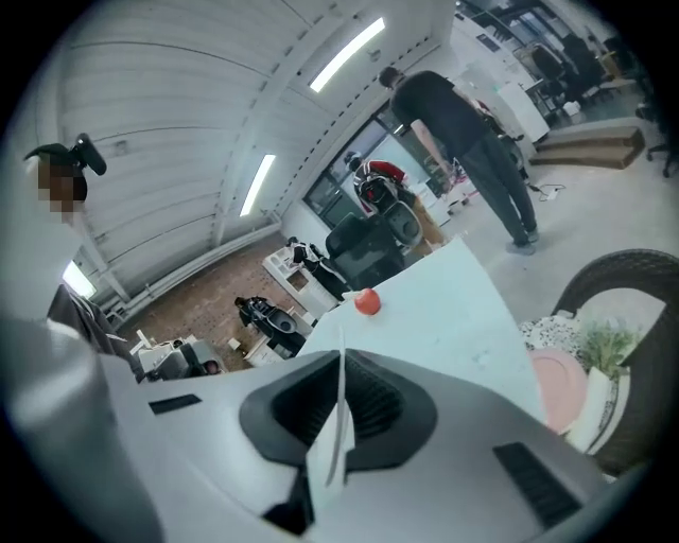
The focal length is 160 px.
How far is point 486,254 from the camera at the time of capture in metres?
1.226

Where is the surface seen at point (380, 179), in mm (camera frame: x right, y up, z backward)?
(360, 896, -1403)

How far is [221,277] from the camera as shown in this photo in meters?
2.800

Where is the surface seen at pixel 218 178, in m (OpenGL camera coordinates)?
(-1.813, 1.358, -1.776)

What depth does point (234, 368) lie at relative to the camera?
213.7 cm

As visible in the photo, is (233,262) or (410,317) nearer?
(410,317)

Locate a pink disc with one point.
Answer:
(557, 387)

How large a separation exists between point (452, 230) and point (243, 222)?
4.176 metres

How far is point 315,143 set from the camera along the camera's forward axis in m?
2.804

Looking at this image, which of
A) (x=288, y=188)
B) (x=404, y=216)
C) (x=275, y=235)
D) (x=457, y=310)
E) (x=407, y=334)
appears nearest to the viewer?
(x=457, y=310)

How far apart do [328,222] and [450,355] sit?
4243 millimetres

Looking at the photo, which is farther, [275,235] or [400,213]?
[275,235]

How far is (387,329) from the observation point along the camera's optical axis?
381 mm

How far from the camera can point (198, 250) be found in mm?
2622

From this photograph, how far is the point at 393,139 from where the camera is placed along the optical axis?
2.697m

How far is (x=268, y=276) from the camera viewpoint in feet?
11.636

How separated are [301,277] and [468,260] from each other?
3885 millimetres

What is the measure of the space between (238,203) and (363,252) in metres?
2.898

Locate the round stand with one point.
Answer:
[621, 266]
